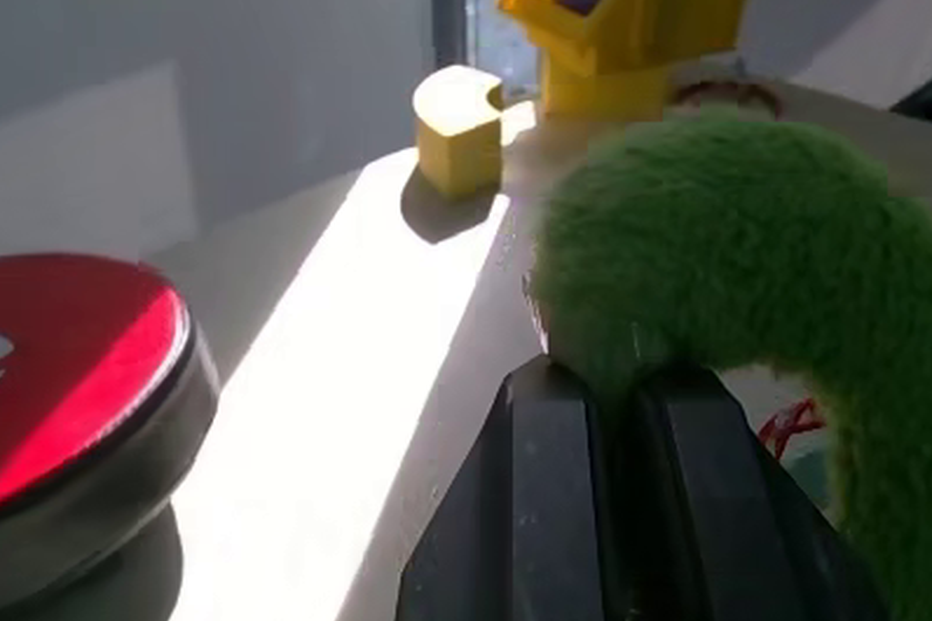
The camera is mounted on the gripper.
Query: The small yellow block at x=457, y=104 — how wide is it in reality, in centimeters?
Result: 5.3
